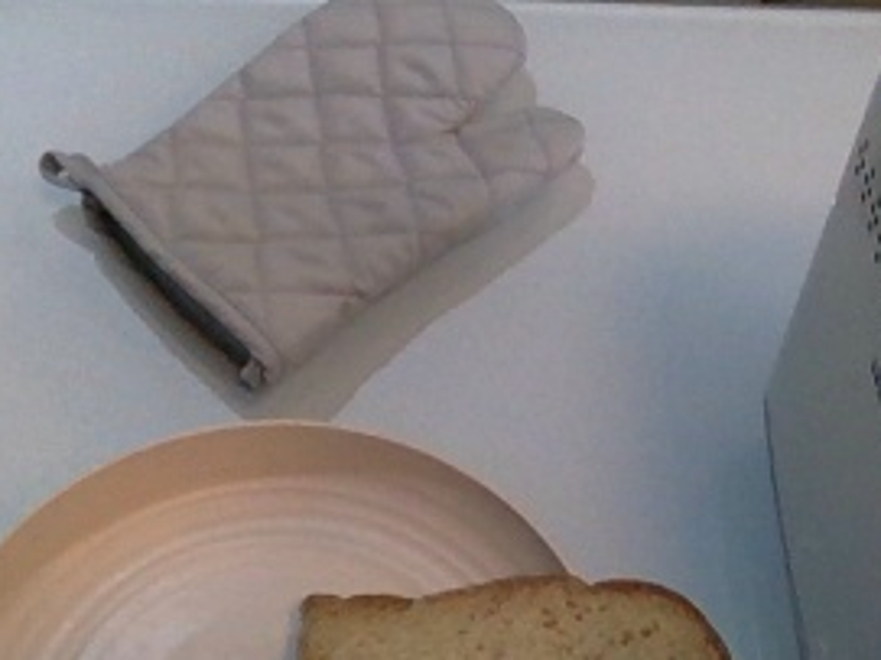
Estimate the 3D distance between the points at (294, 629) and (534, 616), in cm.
8.9
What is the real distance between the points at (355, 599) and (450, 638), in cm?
3.9
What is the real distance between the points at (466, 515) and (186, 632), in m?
0.114
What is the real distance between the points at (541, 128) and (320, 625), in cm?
30.1
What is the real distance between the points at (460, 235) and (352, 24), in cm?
16.6
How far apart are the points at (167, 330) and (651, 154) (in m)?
0.243
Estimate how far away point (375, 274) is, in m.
0.553
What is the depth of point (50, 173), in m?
0.619
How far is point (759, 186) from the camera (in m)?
0.604
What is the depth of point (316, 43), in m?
0.646
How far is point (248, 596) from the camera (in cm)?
46.4
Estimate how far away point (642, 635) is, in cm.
40.2
